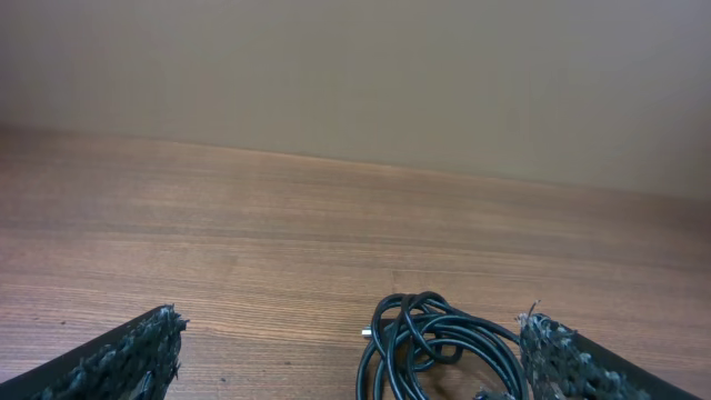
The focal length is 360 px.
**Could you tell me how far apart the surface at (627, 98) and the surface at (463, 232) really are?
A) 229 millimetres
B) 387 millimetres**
B)

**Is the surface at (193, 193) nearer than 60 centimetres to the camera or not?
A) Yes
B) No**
A)

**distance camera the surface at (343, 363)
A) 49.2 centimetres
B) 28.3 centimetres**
B)

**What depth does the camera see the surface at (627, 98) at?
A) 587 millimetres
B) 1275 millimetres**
A)

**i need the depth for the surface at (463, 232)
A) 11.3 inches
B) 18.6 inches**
B)

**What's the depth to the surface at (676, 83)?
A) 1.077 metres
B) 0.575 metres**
B)

